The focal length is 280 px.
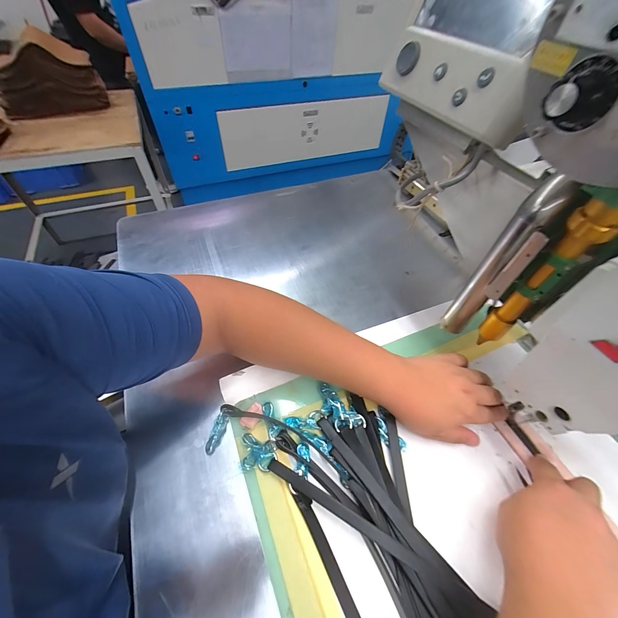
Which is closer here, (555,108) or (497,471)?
(555,108)

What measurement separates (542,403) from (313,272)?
14.78 inches

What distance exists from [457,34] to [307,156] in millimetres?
1630

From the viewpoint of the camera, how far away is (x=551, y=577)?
214 millimetres

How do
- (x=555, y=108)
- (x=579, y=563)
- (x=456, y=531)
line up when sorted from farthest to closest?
(x=456, y=531), (x=579, y=563), (x=555, y=108)

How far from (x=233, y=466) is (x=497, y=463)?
12.51 inches

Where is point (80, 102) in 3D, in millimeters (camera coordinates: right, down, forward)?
(-982, -889, 1210)

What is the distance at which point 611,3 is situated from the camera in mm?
148

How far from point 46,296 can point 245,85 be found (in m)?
1.529

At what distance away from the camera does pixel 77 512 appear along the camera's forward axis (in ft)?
0.717

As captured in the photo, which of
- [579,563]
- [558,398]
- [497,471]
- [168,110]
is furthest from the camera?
[168,110]

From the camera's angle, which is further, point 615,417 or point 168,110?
point 168,110

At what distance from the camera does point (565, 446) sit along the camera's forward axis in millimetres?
359

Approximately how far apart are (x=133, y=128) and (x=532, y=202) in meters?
1.470

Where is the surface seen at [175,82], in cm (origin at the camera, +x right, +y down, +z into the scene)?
(-56.4, -95.7, 119.0)

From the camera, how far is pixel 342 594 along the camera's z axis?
10.63 inches

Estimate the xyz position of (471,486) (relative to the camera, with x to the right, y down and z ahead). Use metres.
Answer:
(0.190, 0.207, 0.329)

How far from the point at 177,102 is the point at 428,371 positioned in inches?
60.08

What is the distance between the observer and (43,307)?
0.206 metres

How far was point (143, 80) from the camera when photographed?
1.179 meters

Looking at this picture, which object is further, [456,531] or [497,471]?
[497,471]

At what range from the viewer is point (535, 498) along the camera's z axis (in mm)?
264

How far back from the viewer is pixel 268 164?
1.699 meters
